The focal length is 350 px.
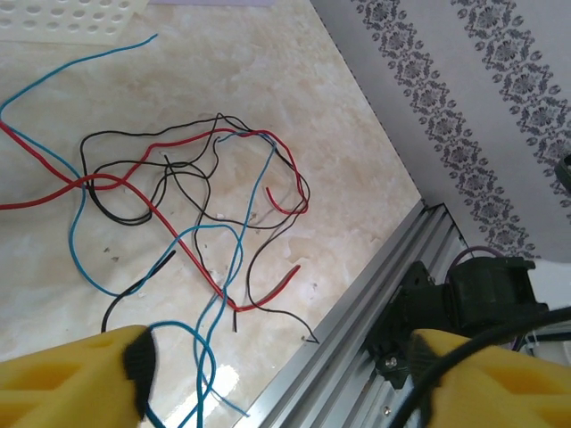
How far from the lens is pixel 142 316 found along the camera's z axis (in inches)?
9.71

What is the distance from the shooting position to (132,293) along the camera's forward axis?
0.248 metres

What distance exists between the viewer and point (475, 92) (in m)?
0.591

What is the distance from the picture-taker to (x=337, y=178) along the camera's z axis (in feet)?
1.556

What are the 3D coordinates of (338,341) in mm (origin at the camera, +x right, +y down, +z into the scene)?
(62, 130, 367)

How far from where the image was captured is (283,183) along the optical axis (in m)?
0.396

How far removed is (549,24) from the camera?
0.509 metres

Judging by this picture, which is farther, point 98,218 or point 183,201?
point 183,201

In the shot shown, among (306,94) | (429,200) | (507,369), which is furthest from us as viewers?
(429,200)

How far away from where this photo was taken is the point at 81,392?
2.44 inches

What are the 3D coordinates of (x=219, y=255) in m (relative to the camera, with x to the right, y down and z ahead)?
(-0.053, 0.034, 0.307)

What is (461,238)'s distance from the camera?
69.4cm

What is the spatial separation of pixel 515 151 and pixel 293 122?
1.333 ft

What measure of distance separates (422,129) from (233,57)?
1.339 feet

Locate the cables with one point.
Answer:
[187, 193]

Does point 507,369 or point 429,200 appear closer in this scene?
point 507,369

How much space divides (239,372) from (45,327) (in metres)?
0.143

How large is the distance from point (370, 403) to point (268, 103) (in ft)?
1.174
